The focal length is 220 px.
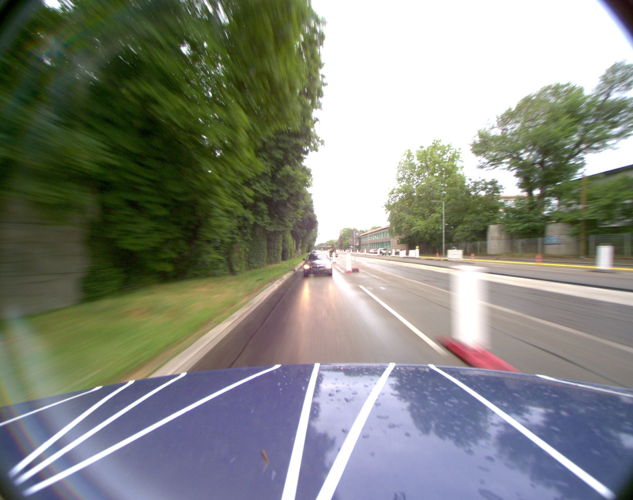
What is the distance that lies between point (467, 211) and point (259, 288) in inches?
1848

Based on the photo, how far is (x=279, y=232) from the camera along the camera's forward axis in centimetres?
1963

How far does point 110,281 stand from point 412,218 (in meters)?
50.9

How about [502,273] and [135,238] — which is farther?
[502,273]

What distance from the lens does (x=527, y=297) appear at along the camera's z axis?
732 cm

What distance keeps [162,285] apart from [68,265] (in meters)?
4.40

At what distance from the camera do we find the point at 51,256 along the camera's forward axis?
6687mm

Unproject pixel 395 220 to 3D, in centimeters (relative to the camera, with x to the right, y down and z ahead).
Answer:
(2092, -857, 6020)

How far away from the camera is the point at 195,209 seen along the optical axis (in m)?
9.60

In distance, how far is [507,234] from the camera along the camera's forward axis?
31.1 m

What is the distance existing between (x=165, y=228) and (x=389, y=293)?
9.11 m

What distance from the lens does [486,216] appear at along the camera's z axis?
3758 cm

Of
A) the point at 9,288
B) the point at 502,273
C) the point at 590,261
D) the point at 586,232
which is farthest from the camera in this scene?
the point at 586,232

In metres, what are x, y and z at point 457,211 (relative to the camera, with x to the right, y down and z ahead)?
(27.61, -8.05, 43.79)

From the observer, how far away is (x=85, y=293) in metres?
6.73

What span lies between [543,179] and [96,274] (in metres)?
41.9

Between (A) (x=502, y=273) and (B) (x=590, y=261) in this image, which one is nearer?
(A) (x=502, y=273)

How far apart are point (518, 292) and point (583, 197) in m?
24.7

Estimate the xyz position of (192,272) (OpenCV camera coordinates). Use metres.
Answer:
(-6.55, 1.06, 11.64)

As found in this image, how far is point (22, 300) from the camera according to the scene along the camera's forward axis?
632cm

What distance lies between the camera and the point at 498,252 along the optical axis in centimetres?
3456

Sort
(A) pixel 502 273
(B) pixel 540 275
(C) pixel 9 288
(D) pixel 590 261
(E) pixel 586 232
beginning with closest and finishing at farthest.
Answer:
(C) pixel 9 288, (B) pixel 540 275, (A) pixel 502 273, (D) pixel 590 261, (E) pixel 586 232

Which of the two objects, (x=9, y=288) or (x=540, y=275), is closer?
(x=9, y=288)
